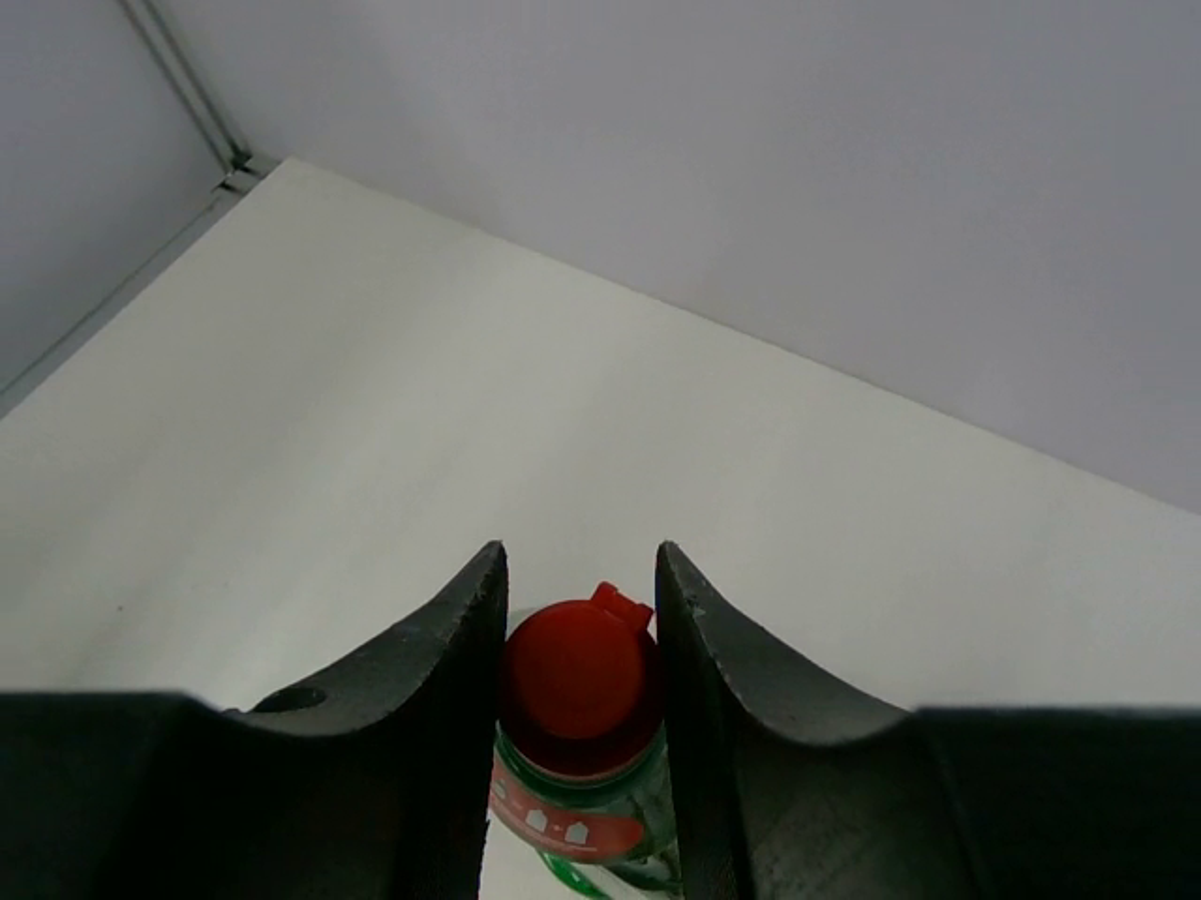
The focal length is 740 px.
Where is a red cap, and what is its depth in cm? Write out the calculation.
Location: (582, 698)
Edge pixels: (570, 600), (587, 775)
Size in the image = sqrt((587 - 570)^2 + (775 - 600)^2) = 176 px
True size: about 2.7 cm
Distance = focal length * true size / size in the image = 740 * 2.7 / 176 = 11.4 cm
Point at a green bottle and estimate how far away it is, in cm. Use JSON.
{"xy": [582, 782], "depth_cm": 12.0}
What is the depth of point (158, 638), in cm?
52.4
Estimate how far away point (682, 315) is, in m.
0.63
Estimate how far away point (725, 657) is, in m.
0.09
